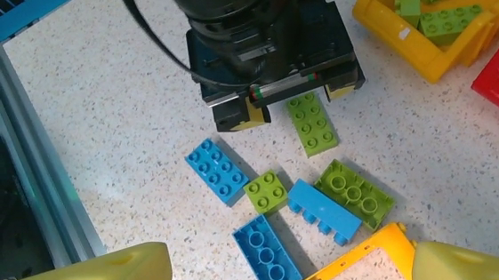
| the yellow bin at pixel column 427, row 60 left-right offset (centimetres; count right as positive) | 13 |
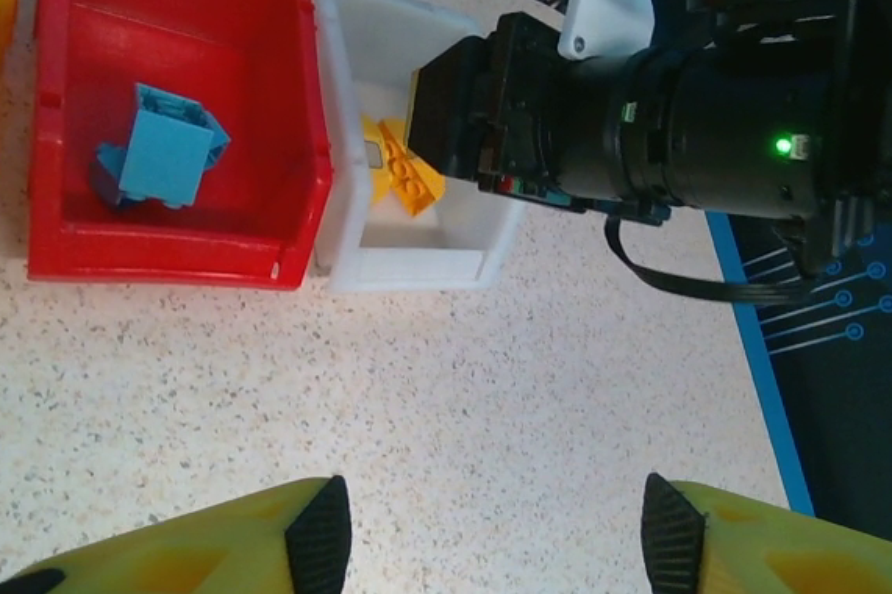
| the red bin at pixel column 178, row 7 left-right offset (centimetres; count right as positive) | -18 |
